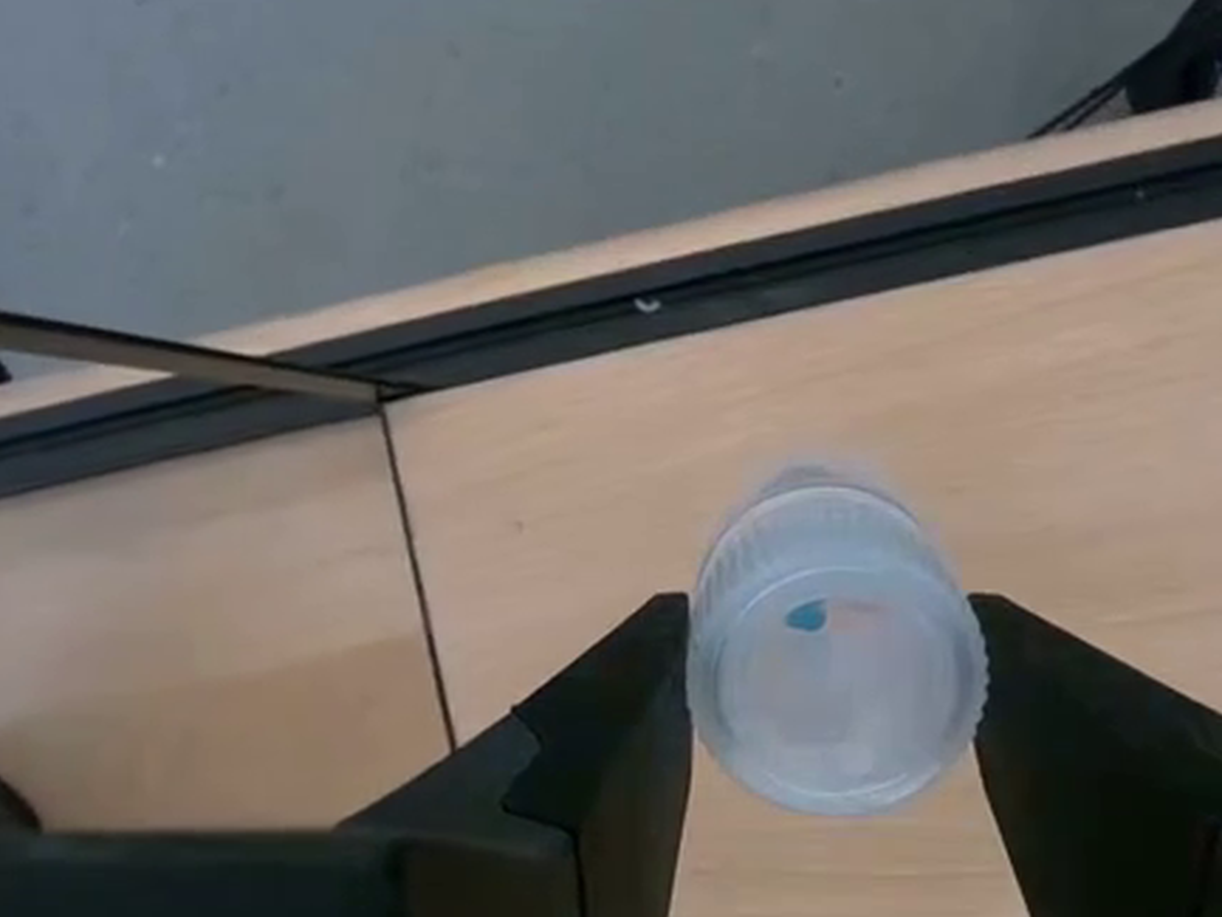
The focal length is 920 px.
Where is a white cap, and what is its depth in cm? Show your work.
Pixel: (833, 658)
Edges: (718, 542), (944, 767)
Size in pixels = sqrt((944 - 718)^2 + (767 - 542)^2) = 319 px
Physical size: about 3.3 cm
Depth = focal length * physical size / size in pixels = 920 * 3.3 / 319 = 9.5 cm
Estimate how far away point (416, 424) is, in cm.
20.0
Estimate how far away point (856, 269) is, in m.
0.198
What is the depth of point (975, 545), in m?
0.191
